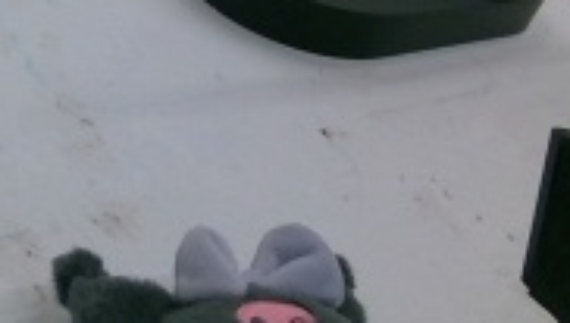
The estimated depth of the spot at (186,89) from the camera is 31.8 cm.
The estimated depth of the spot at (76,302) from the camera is 17.6 cm.
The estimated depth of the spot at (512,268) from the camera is 30.4 cm.
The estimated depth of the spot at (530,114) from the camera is 42.2 cm.
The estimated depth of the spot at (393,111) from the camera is 37.1 cm.
